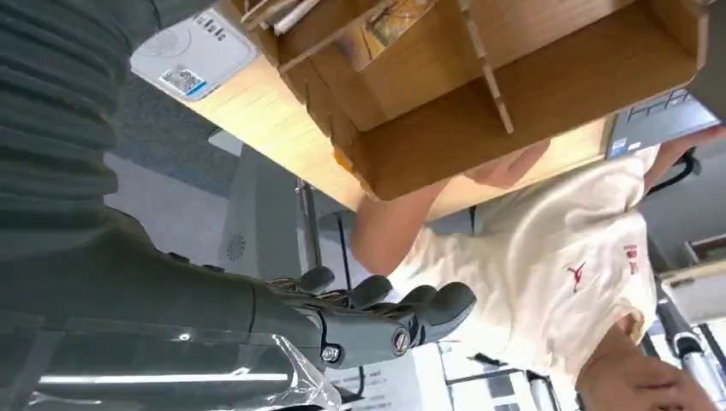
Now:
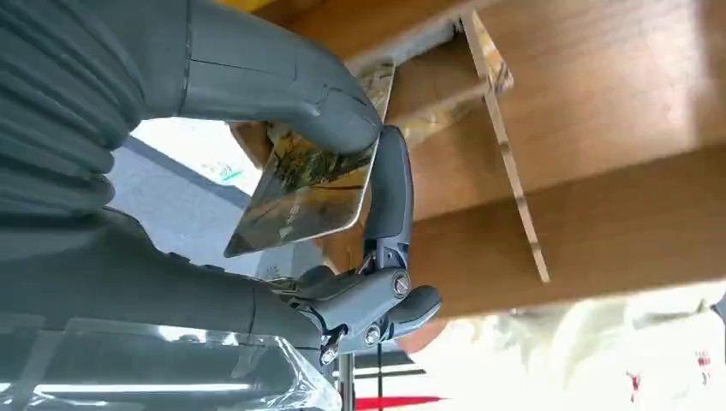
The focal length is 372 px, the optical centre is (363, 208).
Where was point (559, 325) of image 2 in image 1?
[513, 236]
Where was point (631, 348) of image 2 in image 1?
[572, 247]
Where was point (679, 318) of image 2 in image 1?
[610, 219]
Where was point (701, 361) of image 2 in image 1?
[629, 254]
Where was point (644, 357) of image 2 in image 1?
[583, 254]
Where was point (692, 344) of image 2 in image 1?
[621, 241]
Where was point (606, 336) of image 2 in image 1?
[551, 240]
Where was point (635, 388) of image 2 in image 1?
[577, 280]
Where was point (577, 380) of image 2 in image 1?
[529, 282]
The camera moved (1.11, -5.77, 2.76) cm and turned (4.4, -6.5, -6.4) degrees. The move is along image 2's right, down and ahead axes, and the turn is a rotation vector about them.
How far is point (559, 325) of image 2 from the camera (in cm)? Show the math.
Same point in image 1: (513, 236)
Lens distortion: small
Corrected for the turn = (513, 236) rotated by (-4.4, 6.5, 6.4) degrees = (560, 287)
Disparity in y = 287 - 325 = -38 px
Pixels from centre = 287 - 208 = 79 px
Depth = (focal length * move down - pixels from centre * move ahead) / disparity = (372 * (-5.77) - 79 * 2.76) / (-38) = (-2146.44 - 218.04) / (-38) = -2364.48 / (-38) = 62.2 cm
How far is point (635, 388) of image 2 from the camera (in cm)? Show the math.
Same point in image 1: (577, 280)
Lens distortion: small
Corrected for the turn = (577, 280) rotated by (-4.4, 6.5, 6.4) degrees = (631, 345)
Disparity in y = 345 - 388 = -43 px
Pixels from centre = 345 - 208 = 137 px
Depth = (focal length * move down - pixels from centre * move ahead) / disparity = (372 * (-5.77) - 137 * 2.76) / (-43) = (-2146.44 - 378.12) / (-43) = -2524.56 / (-43) = 58.7 cm
